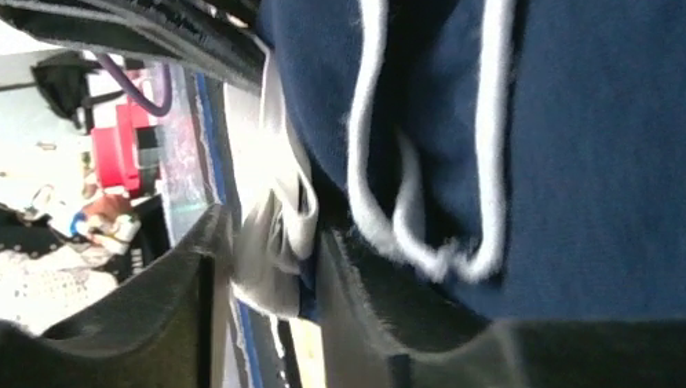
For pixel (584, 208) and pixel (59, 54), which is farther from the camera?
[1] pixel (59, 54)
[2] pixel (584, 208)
[1]
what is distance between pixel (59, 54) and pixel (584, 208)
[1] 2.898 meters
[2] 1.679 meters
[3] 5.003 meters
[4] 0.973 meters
[1]
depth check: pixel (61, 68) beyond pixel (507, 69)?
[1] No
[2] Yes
[2]
